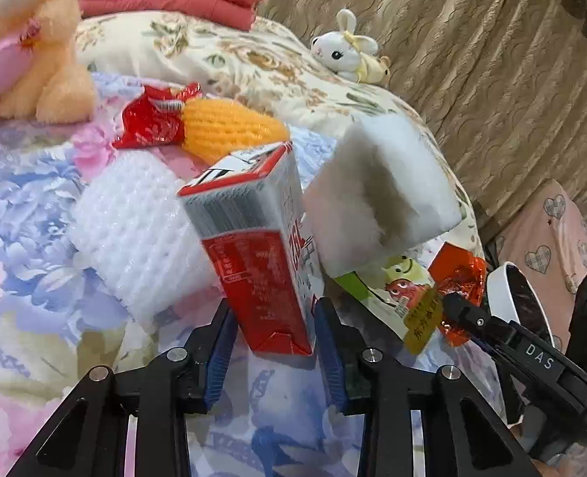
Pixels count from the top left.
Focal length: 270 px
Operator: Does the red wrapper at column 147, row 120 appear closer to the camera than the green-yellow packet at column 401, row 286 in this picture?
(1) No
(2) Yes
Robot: 1
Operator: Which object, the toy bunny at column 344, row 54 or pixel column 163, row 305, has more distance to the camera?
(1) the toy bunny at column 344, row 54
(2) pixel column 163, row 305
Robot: 1
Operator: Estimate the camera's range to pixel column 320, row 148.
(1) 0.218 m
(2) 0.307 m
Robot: 2
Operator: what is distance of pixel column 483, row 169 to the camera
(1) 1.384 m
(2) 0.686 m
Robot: 1
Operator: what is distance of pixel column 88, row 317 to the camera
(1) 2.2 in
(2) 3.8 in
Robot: 2
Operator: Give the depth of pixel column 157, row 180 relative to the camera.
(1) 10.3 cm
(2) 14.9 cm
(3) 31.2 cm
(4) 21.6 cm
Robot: 1
